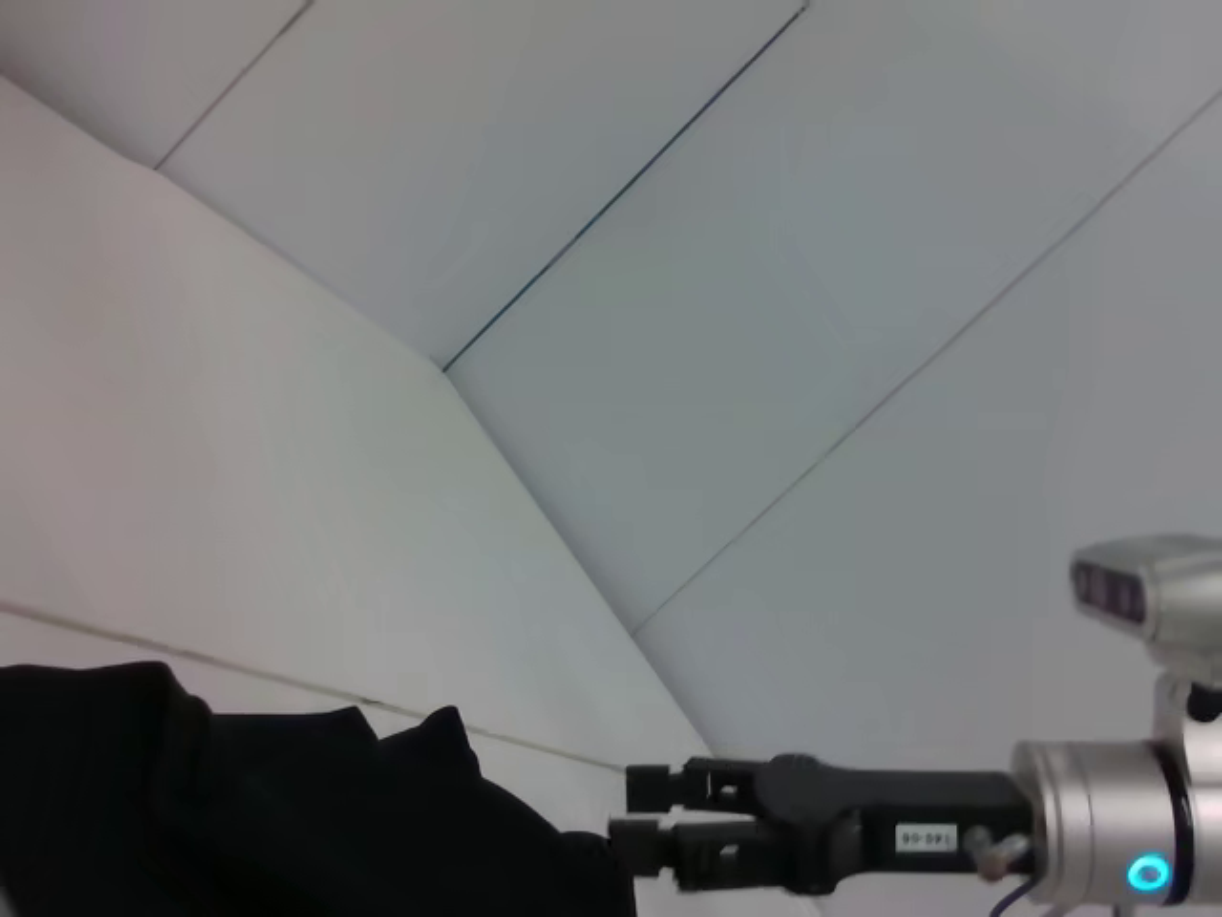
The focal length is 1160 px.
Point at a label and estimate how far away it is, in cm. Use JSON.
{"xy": [913, 839], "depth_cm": 47.4}
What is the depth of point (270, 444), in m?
0.704
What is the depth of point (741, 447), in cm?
107.1
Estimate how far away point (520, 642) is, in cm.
79.8
